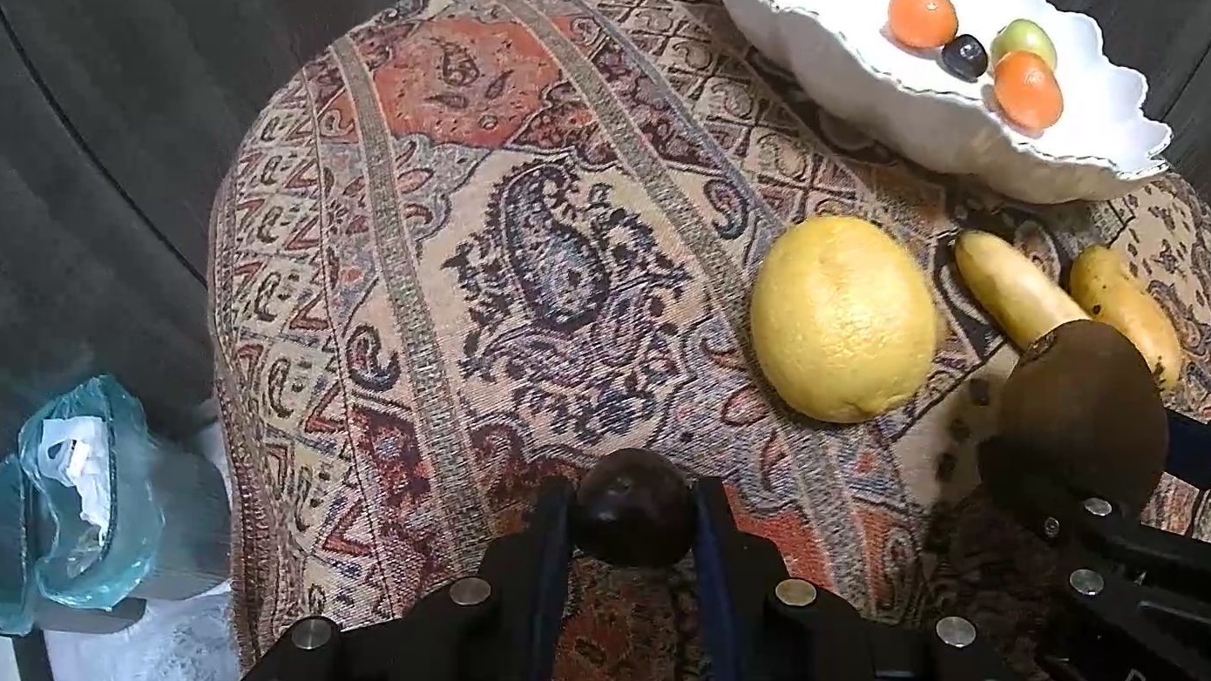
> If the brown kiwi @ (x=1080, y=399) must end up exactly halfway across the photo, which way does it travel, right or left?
left
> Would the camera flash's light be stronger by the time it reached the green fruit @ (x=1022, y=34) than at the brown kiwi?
no
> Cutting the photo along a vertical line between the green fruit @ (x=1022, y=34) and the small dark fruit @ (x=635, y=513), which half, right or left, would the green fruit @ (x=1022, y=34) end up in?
right
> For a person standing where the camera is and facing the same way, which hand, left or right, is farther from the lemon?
left
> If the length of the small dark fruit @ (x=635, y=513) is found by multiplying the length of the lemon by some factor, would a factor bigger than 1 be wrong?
yes
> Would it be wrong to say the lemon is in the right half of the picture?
no
